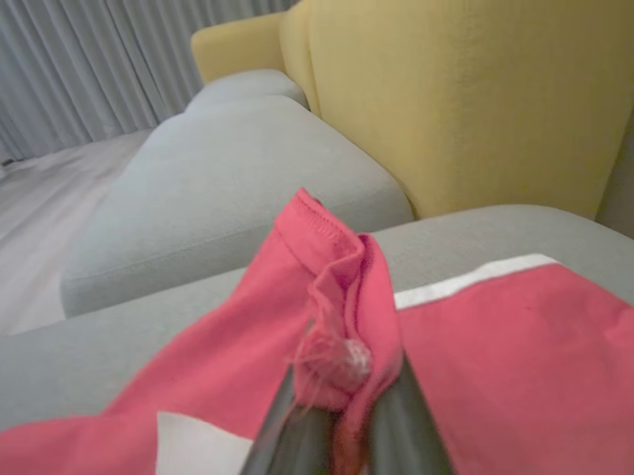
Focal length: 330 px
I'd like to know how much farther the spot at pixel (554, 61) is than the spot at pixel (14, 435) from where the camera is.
19.8 centimetres
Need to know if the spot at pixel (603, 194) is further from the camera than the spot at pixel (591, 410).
yep
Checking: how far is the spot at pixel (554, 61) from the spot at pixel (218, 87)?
195.4 centimetres
